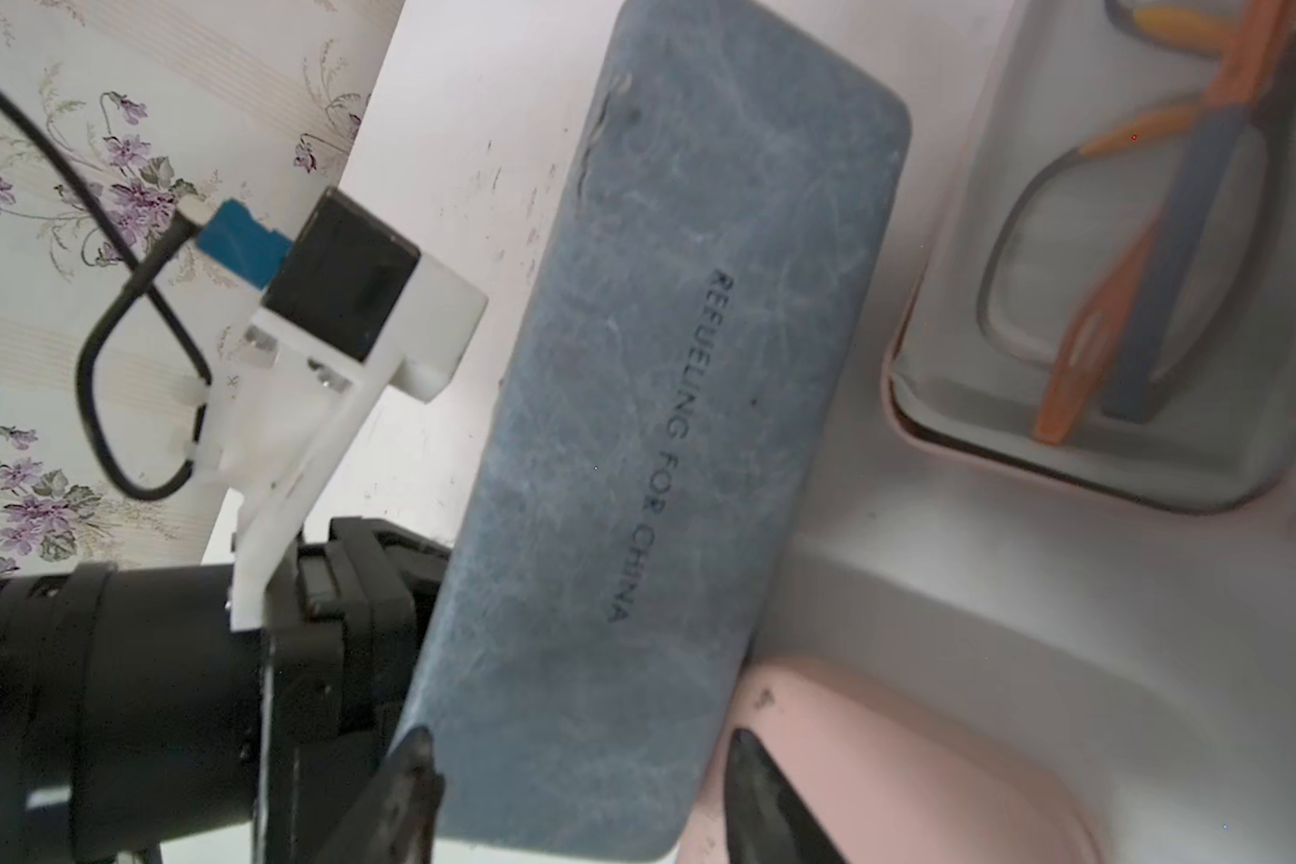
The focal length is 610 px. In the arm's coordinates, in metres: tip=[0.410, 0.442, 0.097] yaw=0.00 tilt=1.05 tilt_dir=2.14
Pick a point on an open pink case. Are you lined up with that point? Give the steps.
Open pink case: at (1084, 476)
Going straight down, the gripper lands at: (714, 737)
Gap right in the picture ≈ 0.068 m
Gap up in the picture ≈ 0.048 m
Picture right, in the arm's axes = (cos(yaw), sin(yaw)) = (cos(0.00), sin(0.00)) = (1.000, 0.000)
Picture up, in the arm's axes = (-sin(yaw), cos(yaw)) = (0.000, 1.000)
Move = gap right · picture right + gap up · picture up = 0.068 · (1.000, 0.000) + 0.048 · (0.000, 1.000) = (0.068, 0.048) m
Target = tip + move = (0.410, 0.442) + (0.068, 0.048) = (0.478, 0.490) m
Distance to move = √(0.068² + 0.048²) = 0.083 m
Lined up (within 0.02 m)? 0.083 ≥ 0.02, so no
